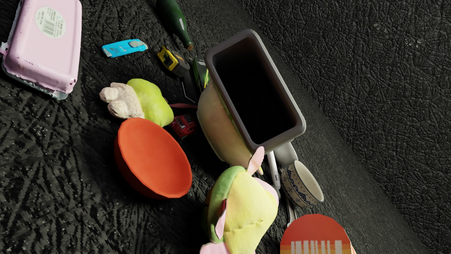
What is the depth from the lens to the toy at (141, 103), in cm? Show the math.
Edge pixels: (99, 94), (172, 109)
Real size across the view ≈ 11.0 cm
Size in pixels = √((172 - 99)² + (109 - 94)²) = 75 px
Focal length ≈ 320 px
Depth = focal length × real size / size in pixels = 320 × 11.0 / 75 = 46.9 cm
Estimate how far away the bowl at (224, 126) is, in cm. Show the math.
Edge pixels: (204, 88), (246, 167)
Real size across the view ≈ 17.0 cm
Size in pixels = √((246 - 204)² + (167 - 88)²) = 89 px
Depth = focal length × real size / size in pixels = 320 × 17.0 / 89 = 61.1 cm
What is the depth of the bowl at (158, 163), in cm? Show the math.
Edge pixels: (149, 120), (150, 197)
Real size across the view ≈ 10.1 cm
Size in pixels = √((150 - 149)² + (197 - 120)²) = 77 px
Depth = focal length × real size / size in pixels = 320 × 10.1 / 77 = 42.0 cm
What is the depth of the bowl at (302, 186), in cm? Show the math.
Edge pixels: (287, 165), (312, 206)
Real size across the view ≈ 11.3 cm
Size in pixels = √((312 - 287)² + (206 - 165)²) = 48 px
Depth = focal length × real size / size in pixels = 320 × 11.3 / 48 = 75.3 cm
